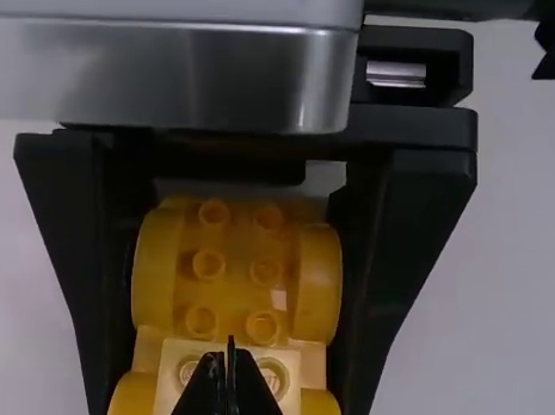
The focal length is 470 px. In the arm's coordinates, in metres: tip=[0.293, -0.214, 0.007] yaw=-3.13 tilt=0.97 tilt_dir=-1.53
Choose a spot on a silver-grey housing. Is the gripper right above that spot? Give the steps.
Silver-grey housing: at (152, 73)
Spot straight below the gripper: (230, 407)
Offset right in the image ≈ -0.005 m
Offset up in the image ≈ 0.021 m
Image right, in the arm's axes = (cos(yaw), sin(yaw)) = (cos(-3.13), sin(-3.13)) = (-1.000, -0.012)
Image up, in the arm's axes = (-sin(yaw), cos(yaw)) = (0.012, -1.000)
Move = offset right · image right + offset up · image up = -0.005 · (-1.000, -0.012) + 0.021 · (0.012, -1.000) = (0.005, -0.021) m
Goal = tip + move = (0.293, -0.214) + (0.005, -0.021) = (0.298, -0.235) m
Distance to move = √(0.005² + (-0.021)²) = 0.022 m
Lined up (within 0.02 m)? 0.022 ≥ 0.02, so no
